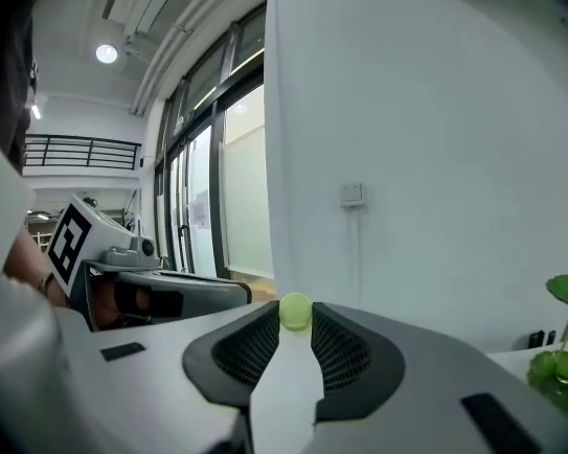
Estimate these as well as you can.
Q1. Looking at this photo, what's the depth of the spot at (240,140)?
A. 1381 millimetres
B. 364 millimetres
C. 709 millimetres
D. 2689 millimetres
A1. A.

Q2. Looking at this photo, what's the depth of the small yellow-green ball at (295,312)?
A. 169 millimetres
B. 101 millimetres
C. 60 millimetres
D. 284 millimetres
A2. B.

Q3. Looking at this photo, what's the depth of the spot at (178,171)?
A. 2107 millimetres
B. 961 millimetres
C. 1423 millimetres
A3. A.

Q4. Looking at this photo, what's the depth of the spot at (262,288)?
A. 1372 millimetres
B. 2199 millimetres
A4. A.

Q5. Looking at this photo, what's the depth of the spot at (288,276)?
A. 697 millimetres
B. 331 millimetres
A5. A.

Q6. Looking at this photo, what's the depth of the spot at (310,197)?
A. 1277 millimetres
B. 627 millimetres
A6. B.

